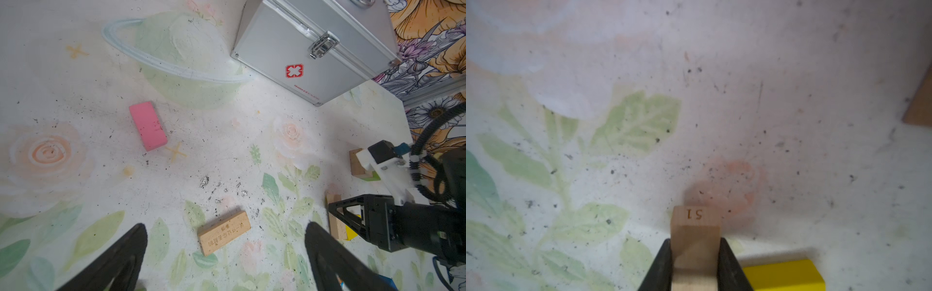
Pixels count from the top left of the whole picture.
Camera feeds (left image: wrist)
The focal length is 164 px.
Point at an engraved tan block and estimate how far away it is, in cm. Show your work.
Pixel: (223, 236)
Opposite edges: (200, 245), (248, 220)
Span in pixels = √((248 - 200)² + (245 - 220)²) = 54 px
Physical span ≈ 7.4 cm
Distance from the camera = focal length × physical span / span in pixels = 164 × 7.4 / 54 = 22.5 cm
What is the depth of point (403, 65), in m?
0.57
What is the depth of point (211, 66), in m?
0.31
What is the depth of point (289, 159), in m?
0.33
